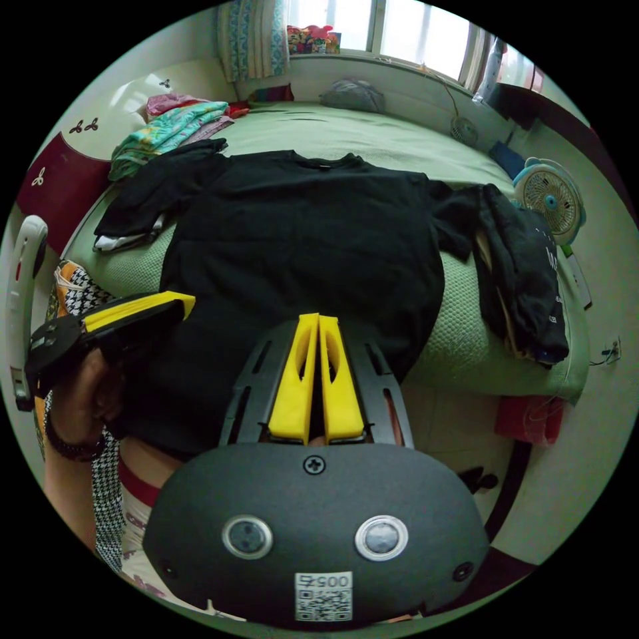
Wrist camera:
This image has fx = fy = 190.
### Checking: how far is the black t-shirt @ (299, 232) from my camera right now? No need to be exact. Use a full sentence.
The range from the camera to the black t-shirt @ (299, 232) is 0.27 m.

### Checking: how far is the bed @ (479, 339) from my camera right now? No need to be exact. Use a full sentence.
Seen from the camera, the bed @ (479, 339) lies at a depth of 0.23 m.

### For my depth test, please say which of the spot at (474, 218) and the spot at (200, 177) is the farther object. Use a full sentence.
Depth comparison of the spot at (474, 218) and the spot at (200, 177): the farther is the spot at (200, 177).

